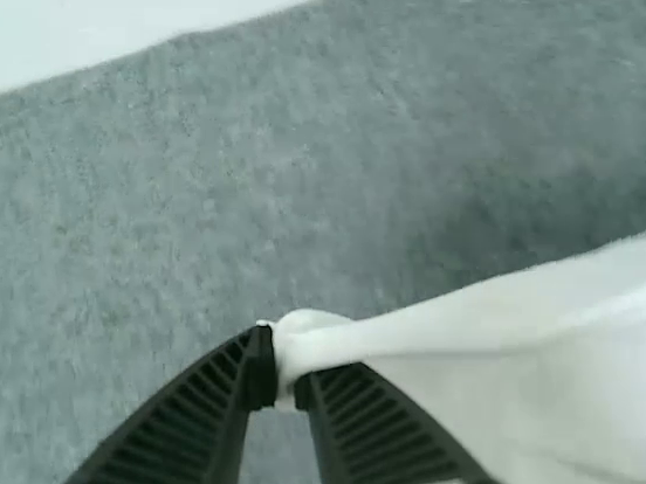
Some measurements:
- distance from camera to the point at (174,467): 3.4 in
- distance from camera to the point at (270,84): 13.9 in
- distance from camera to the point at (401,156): 12.6 in
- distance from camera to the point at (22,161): 14.6 in
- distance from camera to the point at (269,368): 4.7 in
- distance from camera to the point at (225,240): 12.6 in
